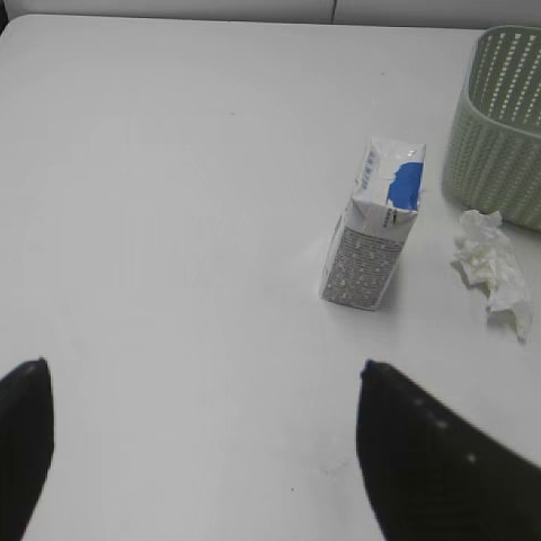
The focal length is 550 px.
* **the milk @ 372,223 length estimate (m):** 0.119
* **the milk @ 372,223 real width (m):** 0.039
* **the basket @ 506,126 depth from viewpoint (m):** 0.384
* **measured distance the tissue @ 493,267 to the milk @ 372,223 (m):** 0.128
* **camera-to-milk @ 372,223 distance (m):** 0.336
